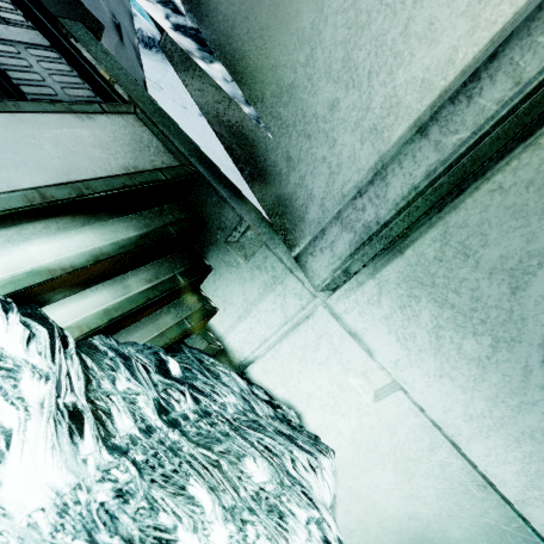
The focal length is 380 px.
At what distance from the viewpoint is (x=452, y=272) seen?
1.31 m

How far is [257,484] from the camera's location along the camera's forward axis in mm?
947

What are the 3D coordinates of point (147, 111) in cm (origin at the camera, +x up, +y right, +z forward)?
(72, -56, 171)

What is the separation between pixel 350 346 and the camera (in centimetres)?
158

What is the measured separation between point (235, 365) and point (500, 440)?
3.72 ft

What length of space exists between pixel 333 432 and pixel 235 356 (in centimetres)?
58

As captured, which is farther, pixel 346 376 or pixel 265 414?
pixel 346 376

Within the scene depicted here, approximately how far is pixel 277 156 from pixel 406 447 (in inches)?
52.9

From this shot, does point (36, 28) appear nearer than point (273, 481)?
No

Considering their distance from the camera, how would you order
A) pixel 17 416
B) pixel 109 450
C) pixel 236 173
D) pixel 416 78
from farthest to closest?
pixel 236 173, pixel 416 78, pixel 109 450, pixel 17 416

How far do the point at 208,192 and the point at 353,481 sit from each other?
1498 mm

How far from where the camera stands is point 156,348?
56.5 inches

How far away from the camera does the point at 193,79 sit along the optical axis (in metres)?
2.06

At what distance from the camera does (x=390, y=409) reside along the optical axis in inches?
62.2

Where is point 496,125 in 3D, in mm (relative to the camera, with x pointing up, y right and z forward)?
(407, 626, 1149)

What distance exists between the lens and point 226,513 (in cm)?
80

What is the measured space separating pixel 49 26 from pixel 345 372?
2024mm

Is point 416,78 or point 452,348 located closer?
point 416,78

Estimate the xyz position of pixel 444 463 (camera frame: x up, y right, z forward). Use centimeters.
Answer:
(-77, 68, 154)

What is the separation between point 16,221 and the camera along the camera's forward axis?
3.30ft

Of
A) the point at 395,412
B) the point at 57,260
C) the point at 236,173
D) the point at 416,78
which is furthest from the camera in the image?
the point at 236,173

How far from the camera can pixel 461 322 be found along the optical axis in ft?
4.42

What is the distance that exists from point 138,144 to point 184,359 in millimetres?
889
